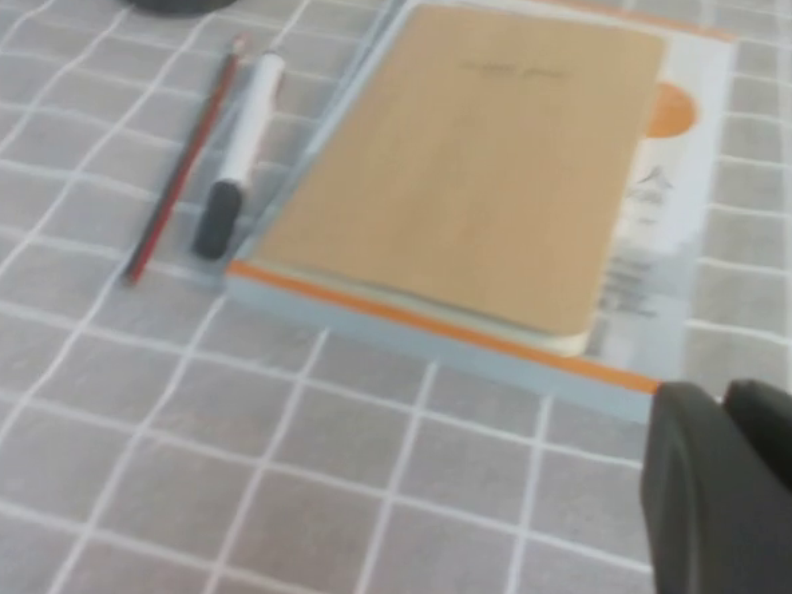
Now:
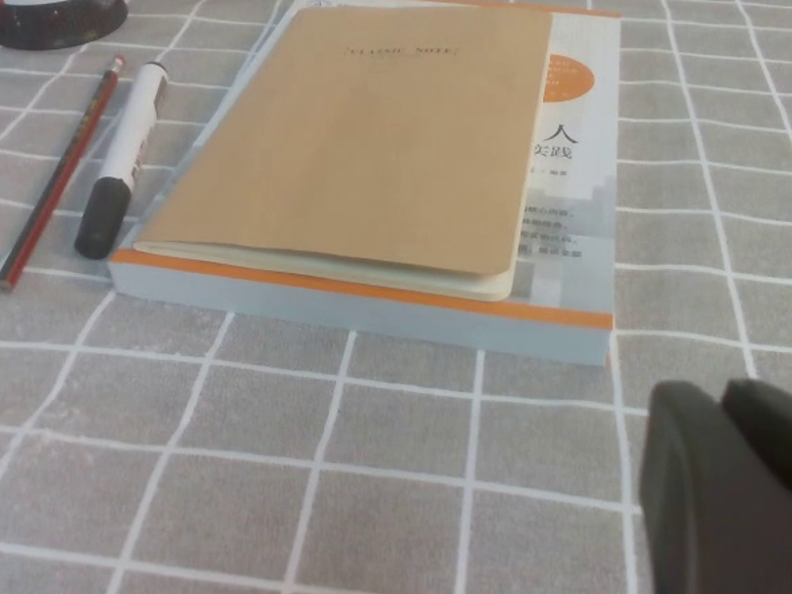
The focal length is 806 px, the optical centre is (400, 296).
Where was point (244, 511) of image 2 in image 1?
[324, 530]
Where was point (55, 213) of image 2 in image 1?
[176, 205]
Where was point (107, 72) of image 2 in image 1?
[228, 55]
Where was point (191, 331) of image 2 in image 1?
[289, 345]
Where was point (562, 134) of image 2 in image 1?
[657, 177]
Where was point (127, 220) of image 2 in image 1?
[242, 220]
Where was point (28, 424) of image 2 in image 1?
[145, 424]
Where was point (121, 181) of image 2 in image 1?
[238, 182]
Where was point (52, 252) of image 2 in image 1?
[171, 246]
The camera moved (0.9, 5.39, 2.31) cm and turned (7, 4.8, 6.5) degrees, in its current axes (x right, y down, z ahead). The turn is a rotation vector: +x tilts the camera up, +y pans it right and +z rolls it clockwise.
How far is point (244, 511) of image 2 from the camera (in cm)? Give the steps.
Match in image 1: (324, 530)
Lens distortion: small
Without the rotation = (324, 530) rotated by (-7, -4.8, -6.5) degrees = (285, 656)
Shift in y = 656 - 511 = 145 px
Pixels from centre = 656 - 296 = 360 px
Depth = (focal length * move down - pixels from centre * move ahead) / shift = (806 * 5.39 - 360 * 2.31) / 145 = (4344.34 - 831.6) / 145 = 3512.74 / 145 = 24.2 cm
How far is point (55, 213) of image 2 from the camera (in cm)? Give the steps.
Match in image 1: (176, 205)
Lens distortion: small
Without the rotation = (176, 205) rotated by (-7, -4.8, -6.5) degrees = (99, 333)
Shift in y = 333 - 213 = 120 px
Pixels from centre = 333 - 296 = 37 px
Depth = (focal length * move down - pixels from centre * move ahead) / shift = (806 * 5.39 - 37 * 2.31) / 120 = (4344.34 - 85.47) / 120 = 4258.87 / 120 = 35.5 cm
